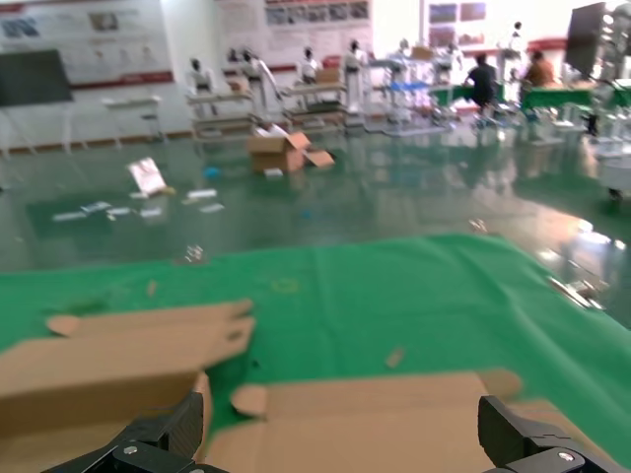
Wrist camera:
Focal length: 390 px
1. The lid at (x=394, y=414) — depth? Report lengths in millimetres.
385 mm.
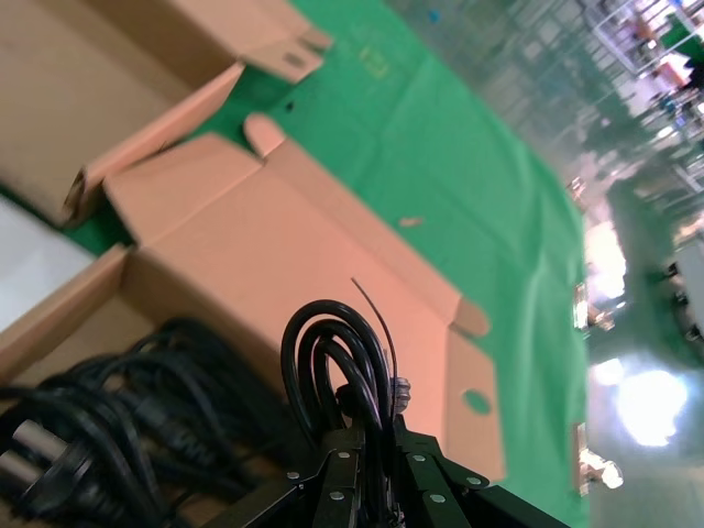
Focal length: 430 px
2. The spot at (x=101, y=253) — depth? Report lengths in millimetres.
270 mm.
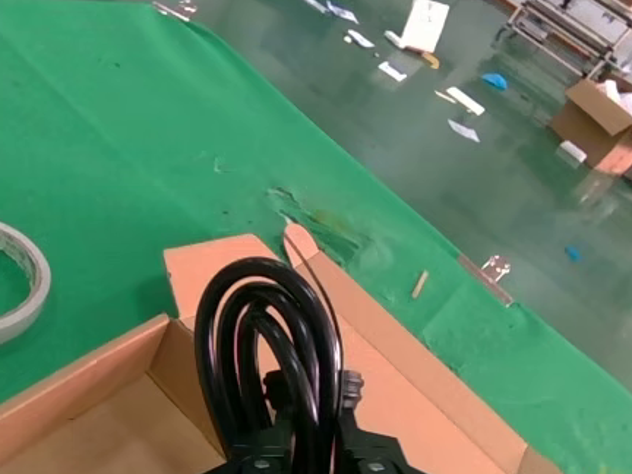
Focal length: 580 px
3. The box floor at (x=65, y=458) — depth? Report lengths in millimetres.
299 mm.
